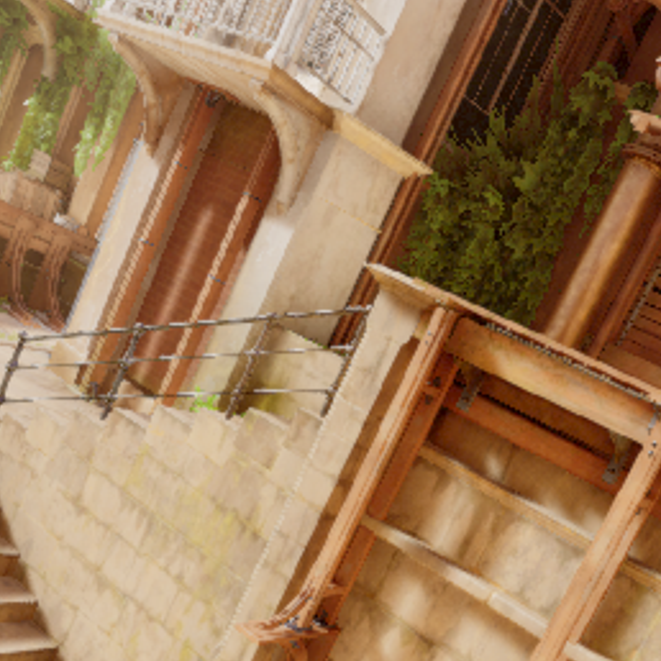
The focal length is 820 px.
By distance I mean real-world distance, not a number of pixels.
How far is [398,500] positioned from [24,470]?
13.7ft

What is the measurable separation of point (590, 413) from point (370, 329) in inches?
73.2

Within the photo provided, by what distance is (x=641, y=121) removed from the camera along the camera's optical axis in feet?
30.6

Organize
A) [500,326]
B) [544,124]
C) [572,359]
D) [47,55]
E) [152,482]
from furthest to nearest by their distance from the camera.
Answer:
1. [47,55]
2. [544,124]
3. [152,482]
4. [500,326]
5. [572,359]

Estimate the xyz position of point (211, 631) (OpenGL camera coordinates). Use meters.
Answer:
(-0.99, -2.54, -6.73)

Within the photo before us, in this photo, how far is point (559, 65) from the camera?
11.6m

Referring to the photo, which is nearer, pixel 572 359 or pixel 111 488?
pixel 572 359

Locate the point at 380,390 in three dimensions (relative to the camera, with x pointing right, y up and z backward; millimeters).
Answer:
(387, -469, -6042)

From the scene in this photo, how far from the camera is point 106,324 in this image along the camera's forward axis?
11738 mm

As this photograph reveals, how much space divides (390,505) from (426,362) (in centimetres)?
117

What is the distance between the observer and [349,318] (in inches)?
415

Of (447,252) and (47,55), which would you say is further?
(47,55)

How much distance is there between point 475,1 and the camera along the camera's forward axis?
35.0 feet

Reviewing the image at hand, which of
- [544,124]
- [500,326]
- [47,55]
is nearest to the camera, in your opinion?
[500,326]

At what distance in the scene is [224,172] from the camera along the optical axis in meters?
11.8

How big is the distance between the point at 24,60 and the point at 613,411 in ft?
65.2

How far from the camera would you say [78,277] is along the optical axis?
17379mm

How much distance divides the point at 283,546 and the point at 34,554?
3.17m

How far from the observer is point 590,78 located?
421 inches

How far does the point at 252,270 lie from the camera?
1042cm

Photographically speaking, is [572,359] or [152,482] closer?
[572,359]

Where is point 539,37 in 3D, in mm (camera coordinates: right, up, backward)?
(2862, 3776, -11627)

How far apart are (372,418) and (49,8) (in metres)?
16.5
